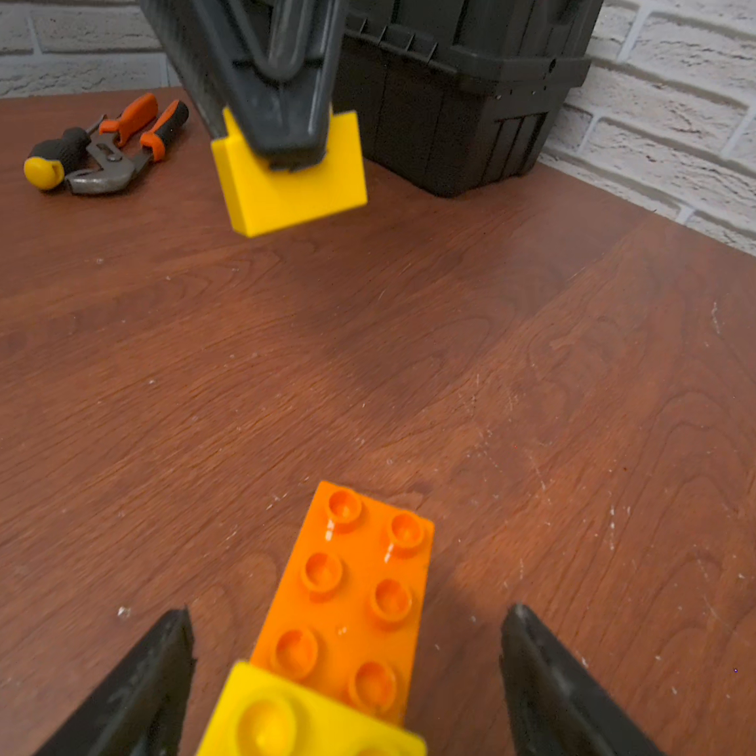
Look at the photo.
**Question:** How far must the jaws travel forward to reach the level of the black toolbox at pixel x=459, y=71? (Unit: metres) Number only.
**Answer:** 0.373

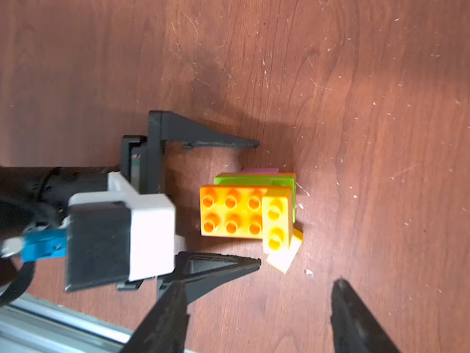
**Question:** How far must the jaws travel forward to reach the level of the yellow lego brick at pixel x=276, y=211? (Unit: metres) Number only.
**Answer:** 0.095

